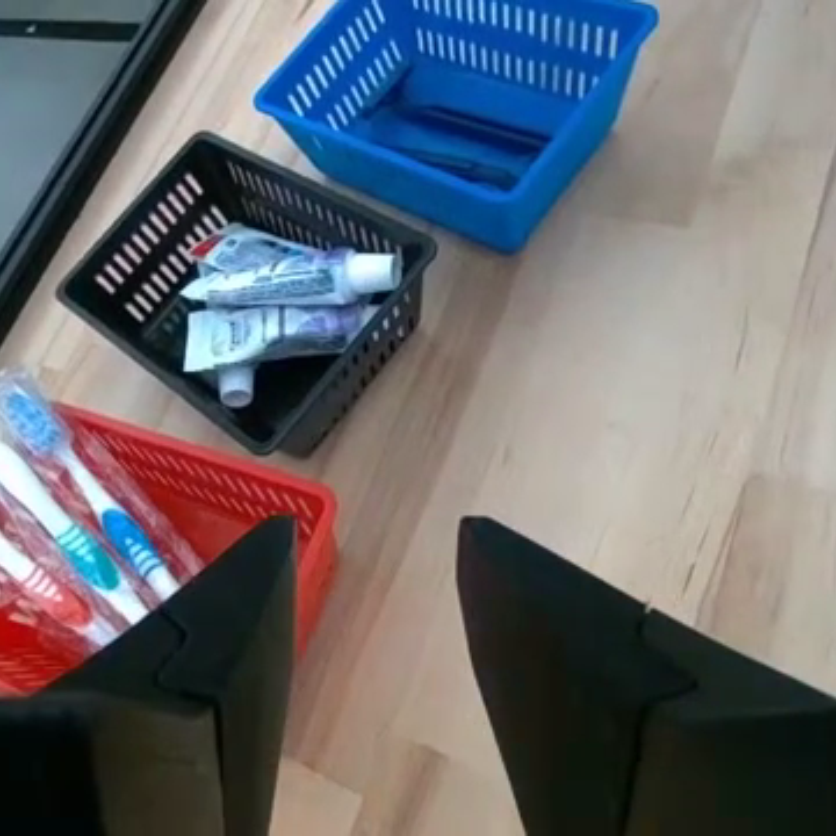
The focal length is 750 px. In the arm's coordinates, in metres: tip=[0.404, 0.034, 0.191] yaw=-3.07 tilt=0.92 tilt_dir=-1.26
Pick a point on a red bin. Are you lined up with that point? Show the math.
Red bin: at (179, 523)
Where the gripper would land if it went straight down: (507, 739)
Offset right in the picture ≈ -0.134 m
Offset up in the picture ≈ 0.098 m
Picture right, in the arm's axes = (cos(yaw), sin(yaw)) = (cos(-3.07), sin(-3.07)) = (-0.997, -0.072)
Picture up, in the arm's axes = (-sin(yaw), cos(yaw)) = (0.072, -0.997)
Move = offset right × picture right + offset up × picture up = -0.134 × (-0.997, -0.072) + 0.098 × (0.072, -0.997) = (0.141, -0.088) m
Goal = tip + move = (0.404, 0.034) + (0.141, -0.088) = (0.545, -0.054) m
Length of the move = √(0.141² + (-0.088)²) = 0.166 m
Lined up (within 0.02 m)? 0.166 ≥ 0.02, so no
